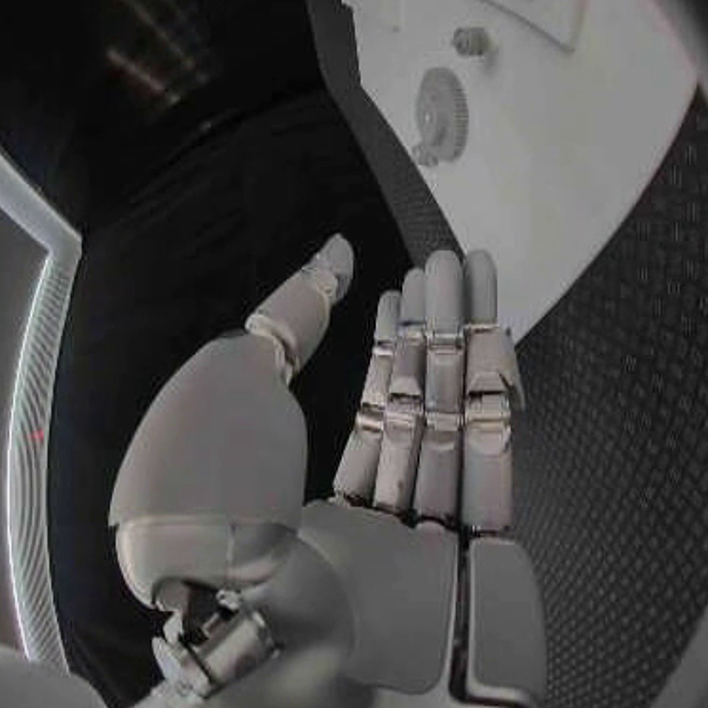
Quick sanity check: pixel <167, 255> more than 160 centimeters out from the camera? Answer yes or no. no
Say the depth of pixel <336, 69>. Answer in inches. approx. 16 inches
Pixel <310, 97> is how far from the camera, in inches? approx. 39 inches
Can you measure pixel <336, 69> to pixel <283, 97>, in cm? approx. 81 centimeters
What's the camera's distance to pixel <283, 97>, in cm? approx. 97 centimeters
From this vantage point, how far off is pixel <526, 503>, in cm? approx. 20 centimeters
